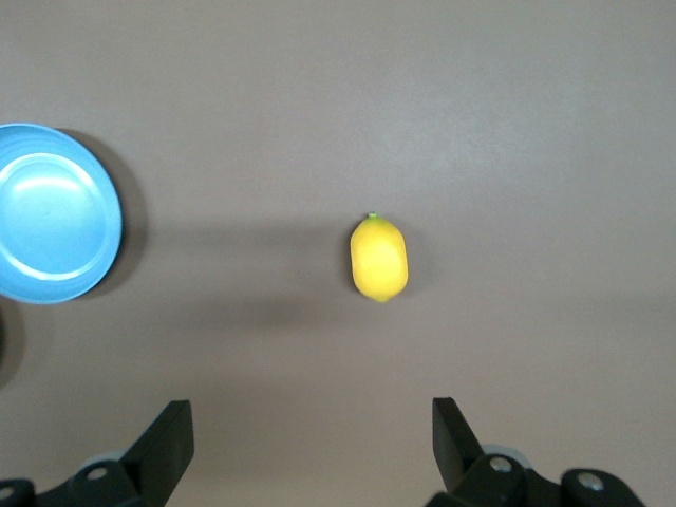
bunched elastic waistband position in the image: can't see any bunched elastic waistband
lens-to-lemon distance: 39.8 cm
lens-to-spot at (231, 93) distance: 43.5 cm
